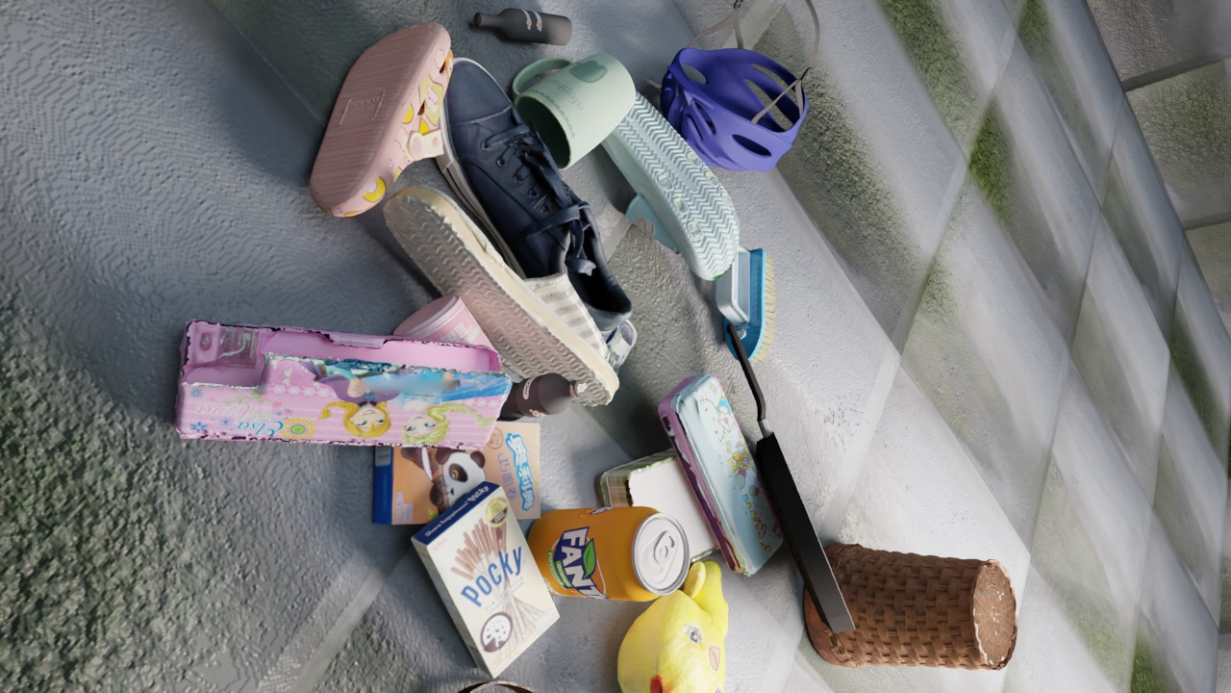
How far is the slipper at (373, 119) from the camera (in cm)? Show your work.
Opposite edges: (426, 22), (358, 214)
Actual span across the line of sight ≈ 17.1 cm
Span in pixels = √((426 − 358)² + (214 − 22)²) = 204 px
Focal length ≈ 880 px
Distance from the camera = focal length × actual span / span in pixels = 880 × 17.1 / 204 = 73.8 cm
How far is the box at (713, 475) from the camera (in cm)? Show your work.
Opposite edges: (680, 382), (763, 565)
Actual span across the line of sight ≈ 20.8 cm
Span in pixels = √((763 − 680)² + (565 − 382)²) = 201 px
Distance from the camera = focal length × actual span / span in pixels = 880 × 20.8 / 201 = 91.1 cm
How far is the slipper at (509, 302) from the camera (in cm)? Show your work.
Opposite edges: (411, 186), (607, 404)
Actual span across the line of sight ≈ 25.5 cm
Span in pixels = √((607 − 411)² + (404 − 186)²) = 293 px
Distance from the camera = focal length × actual span / span in pixels = 880 × 25.5 / 293 = 76.6 cm
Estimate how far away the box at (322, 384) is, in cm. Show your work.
Opposite edges: (177, 378), (504, 401)
Actual span across the line of sight ≈ 23.8 cm
Span in pixels = √((504 − 177)² + (401 − 378)²) = 328 px
Distance from the camera = focal length × actual span / span in pixels = 880 × 23.8 / 328 = 63.9 cm
